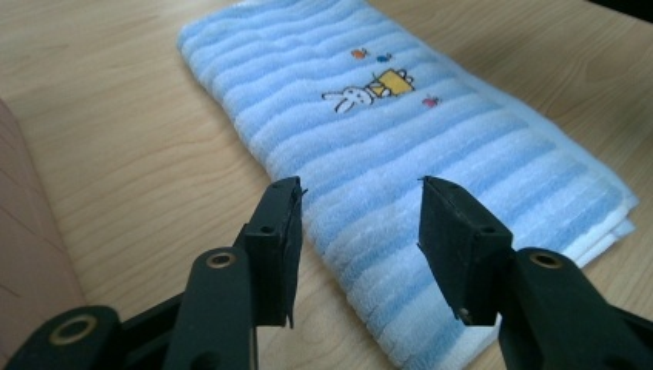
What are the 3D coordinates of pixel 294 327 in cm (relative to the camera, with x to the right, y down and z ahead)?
(-1.3, 5.7, 13.3)

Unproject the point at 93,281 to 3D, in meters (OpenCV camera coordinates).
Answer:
(-0.101, 0.041, 0.143)

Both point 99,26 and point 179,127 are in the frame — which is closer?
point 179,127

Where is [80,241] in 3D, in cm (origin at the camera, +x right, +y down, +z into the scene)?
(-11.4, 2.6, 15.4)

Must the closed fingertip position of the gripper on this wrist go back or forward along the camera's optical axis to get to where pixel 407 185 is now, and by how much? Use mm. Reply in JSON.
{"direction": "forward", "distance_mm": 40}

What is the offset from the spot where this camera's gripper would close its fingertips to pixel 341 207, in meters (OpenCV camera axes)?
(-0.003, 0.002, 0.033)

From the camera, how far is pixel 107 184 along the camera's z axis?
0.570ft

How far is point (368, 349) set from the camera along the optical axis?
12.8cm

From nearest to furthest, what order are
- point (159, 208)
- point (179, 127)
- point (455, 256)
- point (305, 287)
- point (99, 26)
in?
point (455, 256)
point (305, 287)
point (159, 208)
point (179, 127)
point (99, 26)

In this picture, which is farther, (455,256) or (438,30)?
(438,30)

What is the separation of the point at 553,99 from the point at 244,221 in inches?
8.29

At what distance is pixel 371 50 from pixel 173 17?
0.578 feet

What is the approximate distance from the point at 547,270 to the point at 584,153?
0.449ft

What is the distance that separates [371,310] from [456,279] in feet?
0.181

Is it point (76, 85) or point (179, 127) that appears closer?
point (179, 127)

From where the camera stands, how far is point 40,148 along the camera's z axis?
189 mm

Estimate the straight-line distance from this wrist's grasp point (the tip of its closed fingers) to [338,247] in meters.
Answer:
0.031

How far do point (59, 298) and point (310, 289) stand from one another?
8.9 cm

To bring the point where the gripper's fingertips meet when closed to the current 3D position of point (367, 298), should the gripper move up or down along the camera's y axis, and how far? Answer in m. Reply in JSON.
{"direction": "down", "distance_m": 0.036}

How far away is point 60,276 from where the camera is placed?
0.126 m

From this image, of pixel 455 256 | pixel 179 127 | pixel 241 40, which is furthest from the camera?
pixel 241 40

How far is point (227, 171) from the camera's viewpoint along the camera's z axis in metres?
0.179

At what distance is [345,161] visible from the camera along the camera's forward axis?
16.1 centimetres

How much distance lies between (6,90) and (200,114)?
135 mm

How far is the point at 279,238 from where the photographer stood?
0.072m

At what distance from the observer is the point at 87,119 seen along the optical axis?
203mm

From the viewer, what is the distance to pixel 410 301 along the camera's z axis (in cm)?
12.6
